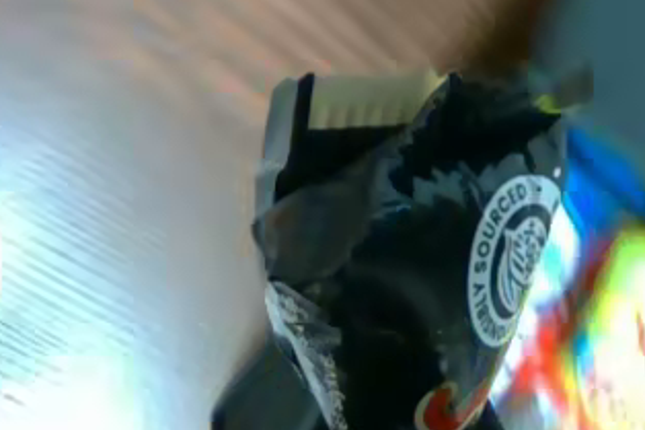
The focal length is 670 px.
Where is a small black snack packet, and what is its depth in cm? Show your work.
Pixel: (411, 175)
Opposite edges: (268, 289), (518, 312)
Apparent span = √((518 - 268)² + (312 - 289)²) = 251 px
Real span ≈ 2.6 cm
Depth = focal length · real span / apparent span = 670 · 2.6 / 251 = 6.9 cm
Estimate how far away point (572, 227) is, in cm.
23.2
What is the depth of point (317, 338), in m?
0.063
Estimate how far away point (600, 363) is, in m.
0.246
